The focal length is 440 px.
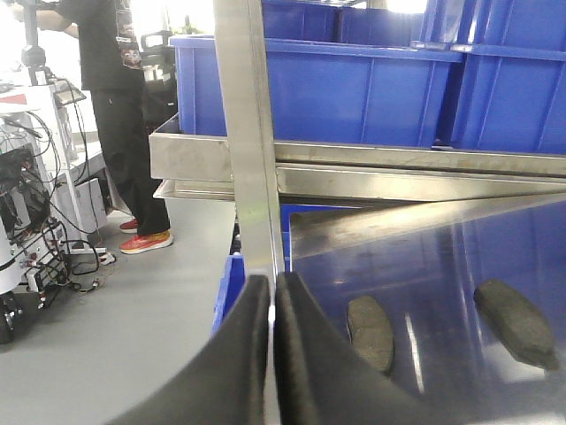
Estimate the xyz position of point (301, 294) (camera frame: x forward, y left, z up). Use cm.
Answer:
(10.7, -0.7, -2.5)

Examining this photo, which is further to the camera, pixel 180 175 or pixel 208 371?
pixel 180 175

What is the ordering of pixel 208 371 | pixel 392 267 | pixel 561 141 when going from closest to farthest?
pixel 208 371, pixel 392 267, pixel 561 141

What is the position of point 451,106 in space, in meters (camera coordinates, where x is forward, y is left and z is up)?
(0.743, -0.303, 0.147)

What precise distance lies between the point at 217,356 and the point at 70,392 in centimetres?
164.6

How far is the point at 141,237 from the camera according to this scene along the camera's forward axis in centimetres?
250.4

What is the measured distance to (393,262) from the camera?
1.594ft

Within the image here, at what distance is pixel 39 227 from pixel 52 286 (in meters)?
0.27

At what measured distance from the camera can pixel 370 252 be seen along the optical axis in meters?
0.51

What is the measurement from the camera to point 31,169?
6.174 feet

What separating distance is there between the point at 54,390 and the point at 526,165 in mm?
1541

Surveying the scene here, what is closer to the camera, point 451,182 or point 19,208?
point 451,182

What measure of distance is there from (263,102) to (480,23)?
365mm

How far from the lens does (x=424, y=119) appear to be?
74.3 centimetres

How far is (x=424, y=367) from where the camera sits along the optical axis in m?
0.34

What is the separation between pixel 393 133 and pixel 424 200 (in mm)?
153

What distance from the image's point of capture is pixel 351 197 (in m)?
0.65

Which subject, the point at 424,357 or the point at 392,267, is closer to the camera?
the point at 424,357

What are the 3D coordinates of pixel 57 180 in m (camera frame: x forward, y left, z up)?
(2.084, 1.017, 0.064)

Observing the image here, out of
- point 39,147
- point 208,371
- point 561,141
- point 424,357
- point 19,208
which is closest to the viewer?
point 208,371

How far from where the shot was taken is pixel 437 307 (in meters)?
0.40

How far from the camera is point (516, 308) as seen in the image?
37.5 cm

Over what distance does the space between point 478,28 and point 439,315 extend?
0.49 m
